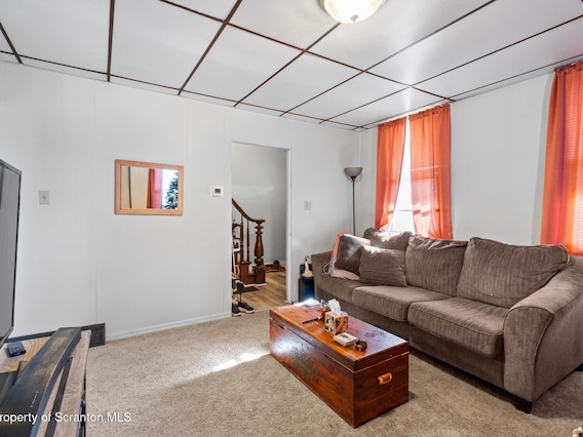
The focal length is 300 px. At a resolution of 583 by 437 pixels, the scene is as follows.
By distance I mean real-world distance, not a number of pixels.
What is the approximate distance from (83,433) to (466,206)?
3.53m

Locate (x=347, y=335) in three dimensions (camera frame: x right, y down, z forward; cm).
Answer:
(35, 74, 191)

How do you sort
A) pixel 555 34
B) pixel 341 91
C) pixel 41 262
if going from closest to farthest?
pixel 555 34
pixel 41 262
pixel 341 91

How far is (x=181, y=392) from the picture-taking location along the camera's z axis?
1967 millimetres

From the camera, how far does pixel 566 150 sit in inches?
99.6

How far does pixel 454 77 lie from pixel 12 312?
3404 mm

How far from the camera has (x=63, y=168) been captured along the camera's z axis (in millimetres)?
2550

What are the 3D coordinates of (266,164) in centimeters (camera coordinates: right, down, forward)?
(-55, -115, 643)

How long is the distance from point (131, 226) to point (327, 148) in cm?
270

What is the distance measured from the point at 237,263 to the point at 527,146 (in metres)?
3.78

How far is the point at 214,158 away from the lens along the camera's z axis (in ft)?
10.9

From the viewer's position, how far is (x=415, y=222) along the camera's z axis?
3678 mm

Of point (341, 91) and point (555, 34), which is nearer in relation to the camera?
point (555, 34)

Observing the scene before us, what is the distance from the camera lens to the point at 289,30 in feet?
6.40

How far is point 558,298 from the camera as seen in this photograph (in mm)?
1942

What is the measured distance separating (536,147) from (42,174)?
4275mm

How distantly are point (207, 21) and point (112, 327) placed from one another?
2.71 meters

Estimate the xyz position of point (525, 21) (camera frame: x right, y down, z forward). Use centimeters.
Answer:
(142, -120, 190)

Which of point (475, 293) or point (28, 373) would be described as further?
point (475, 293)

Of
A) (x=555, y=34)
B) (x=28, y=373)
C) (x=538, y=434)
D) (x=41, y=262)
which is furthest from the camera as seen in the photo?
(x=41, y=262)

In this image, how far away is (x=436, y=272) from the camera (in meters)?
2.93

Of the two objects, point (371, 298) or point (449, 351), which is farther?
point (371, 298)

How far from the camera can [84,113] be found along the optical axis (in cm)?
263
